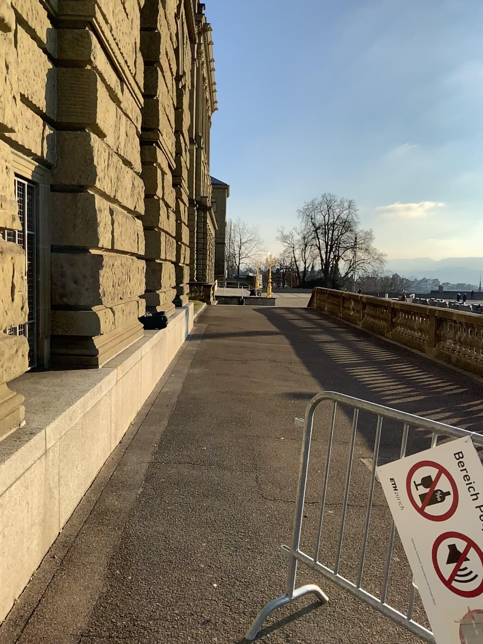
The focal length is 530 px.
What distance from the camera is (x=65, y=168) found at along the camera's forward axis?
4512mm

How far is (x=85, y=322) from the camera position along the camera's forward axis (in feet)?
15.2

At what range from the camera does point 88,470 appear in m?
3.44

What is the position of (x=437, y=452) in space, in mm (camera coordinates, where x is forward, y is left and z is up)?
(1968, -728, -509)

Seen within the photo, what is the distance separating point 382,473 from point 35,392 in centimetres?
208

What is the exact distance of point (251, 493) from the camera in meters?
3.83

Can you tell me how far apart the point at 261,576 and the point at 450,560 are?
4.09 ft

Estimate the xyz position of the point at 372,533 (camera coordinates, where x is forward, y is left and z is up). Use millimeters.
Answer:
(3312, -818, -1356)

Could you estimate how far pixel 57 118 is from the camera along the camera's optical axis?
4.39 m

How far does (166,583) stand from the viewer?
2.73 metres

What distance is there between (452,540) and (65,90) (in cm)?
427

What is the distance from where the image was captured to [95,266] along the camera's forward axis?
4664mm

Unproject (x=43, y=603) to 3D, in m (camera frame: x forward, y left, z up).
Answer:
(2.50, 0.93, -1.35)

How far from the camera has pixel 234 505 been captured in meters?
3.62

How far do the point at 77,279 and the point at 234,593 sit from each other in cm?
290

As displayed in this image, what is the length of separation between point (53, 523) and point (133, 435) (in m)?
2.00

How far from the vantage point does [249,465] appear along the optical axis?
4.33 m

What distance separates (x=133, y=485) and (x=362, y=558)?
5.49ft
